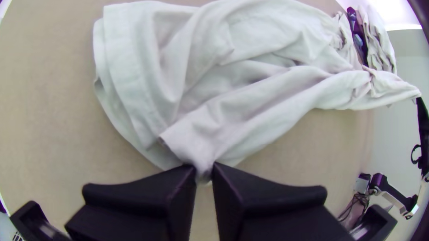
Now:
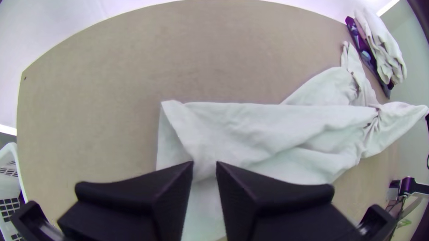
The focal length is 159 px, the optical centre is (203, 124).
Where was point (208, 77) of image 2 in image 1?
out of view
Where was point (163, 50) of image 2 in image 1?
out of view
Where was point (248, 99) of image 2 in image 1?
out of view
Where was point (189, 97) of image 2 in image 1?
out of view
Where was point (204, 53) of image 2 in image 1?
out of view
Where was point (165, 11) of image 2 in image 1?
out of view
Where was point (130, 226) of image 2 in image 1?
on the gripper
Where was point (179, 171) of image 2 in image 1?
on the gripper
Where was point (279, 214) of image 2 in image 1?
on the gripper
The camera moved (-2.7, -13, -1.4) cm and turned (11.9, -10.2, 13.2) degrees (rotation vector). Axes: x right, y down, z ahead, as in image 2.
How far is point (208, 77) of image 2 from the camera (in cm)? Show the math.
Same point in image 1: out of view, so can't triangulate
Depth by eye ≈ 17.9 cm
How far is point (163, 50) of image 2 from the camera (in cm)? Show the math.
Same point in image 1: out of view, so can't triangulate
Depth by eye ≈ 17.7 cm
